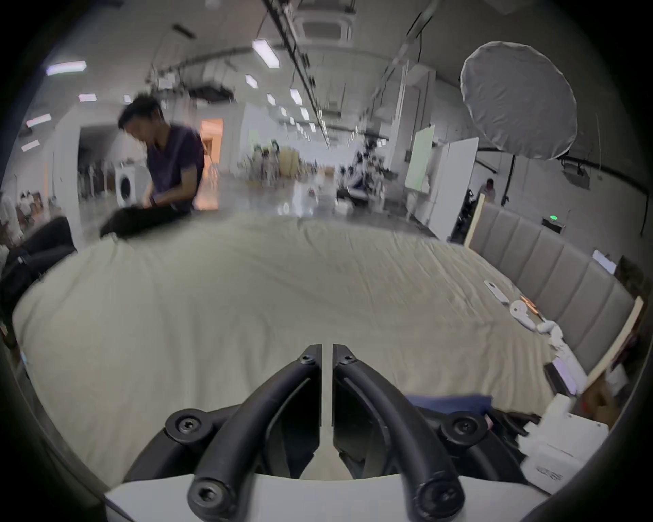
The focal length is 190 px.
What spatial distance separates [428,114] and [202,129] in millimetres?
7708

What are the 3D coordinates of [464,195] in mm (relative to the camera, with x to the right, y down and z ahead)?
(1911, -919, 2146)

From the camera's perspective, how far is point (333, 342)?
31.0 centimetres

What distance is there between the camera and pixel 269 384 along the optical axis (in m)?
0.07

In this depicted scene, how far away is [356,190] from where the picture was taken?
395.0 centimetres

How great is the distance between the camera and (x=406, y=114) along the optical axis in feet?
14.42

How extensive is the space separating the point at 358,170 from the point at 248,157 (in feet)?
13.22

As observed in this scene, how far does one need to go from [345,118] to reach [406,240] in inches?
287.09

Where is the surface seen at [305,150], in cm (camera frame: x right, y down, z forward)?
(-76.1, -408.0, 629.8)

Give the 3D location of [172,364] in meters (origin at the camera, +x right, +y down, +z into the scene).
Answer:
(-0.220, 0.146, 0.194)

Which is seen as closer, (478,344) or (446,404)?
(446,404)

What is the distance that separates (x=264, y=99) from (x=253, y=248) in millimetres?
7898

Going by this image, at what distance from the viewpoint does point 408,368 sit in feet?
0.91

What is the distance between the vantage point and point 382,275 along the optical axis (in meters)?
0.55

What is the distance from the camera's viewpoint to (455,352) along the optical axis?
0.32 metres

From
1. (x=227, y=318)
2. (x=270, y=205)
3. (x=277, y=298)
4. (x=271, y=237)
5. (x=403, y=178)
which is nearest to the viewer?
(x=227, y=318)

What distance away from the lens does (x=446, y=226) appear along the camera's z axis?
262.4 cm

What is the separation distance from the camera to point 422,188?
3321mm

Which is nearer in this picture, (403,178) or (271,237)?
(271,237)

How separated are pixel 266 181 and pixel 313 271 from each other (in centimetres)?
557.6

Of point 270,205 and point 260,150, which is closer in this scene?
point 270,205

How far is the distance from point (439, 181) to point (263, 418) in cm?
388.7

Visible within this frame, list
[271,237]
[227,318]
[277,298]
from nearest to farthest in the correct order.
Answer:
1. [227,318]
2. [277,298]
3. [271,237]
